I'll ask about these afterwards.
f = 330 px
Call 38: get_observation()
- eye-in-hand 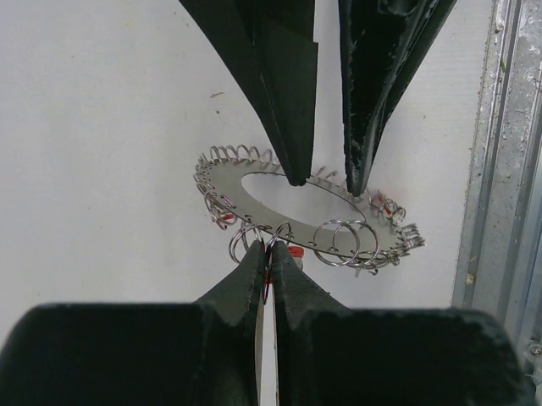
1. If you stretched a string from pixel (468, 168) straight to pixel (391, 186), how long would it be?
About 65 mm, straight-line.
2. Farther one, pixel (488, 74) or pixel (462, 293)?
Pixel (462, 293).
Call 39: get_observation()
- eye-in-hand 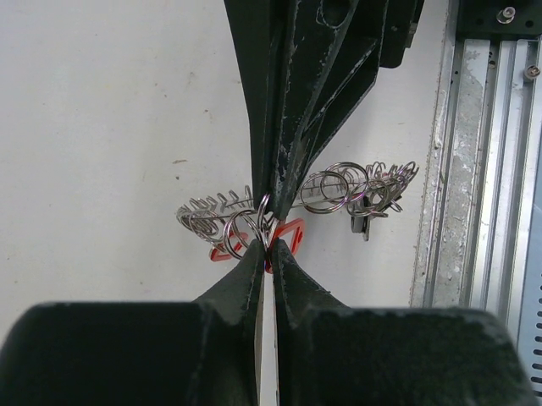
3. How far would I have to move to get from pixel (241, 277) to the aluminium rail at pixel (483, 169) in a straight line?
About 280 mm apart.
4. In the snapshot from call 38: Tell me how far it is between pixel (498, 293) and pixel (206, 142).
roughly 318 mm
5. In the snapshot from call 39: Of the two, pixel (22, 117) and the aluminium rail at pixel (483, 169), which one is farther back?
Pixel (22, 117) is more distant.
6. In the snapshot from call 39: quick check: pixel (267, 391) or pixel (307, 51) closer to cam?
pixel (307, 51)
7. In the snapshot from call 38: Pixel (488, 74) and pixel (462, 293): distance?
~197 mm
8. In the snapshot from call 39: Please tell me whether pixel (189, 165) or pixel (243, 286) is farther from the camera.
Pixel (189, 165) lies farther out.
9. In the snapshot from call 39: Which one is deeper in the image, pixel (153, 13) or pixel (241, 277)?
Pixel (153, 13), by depth.
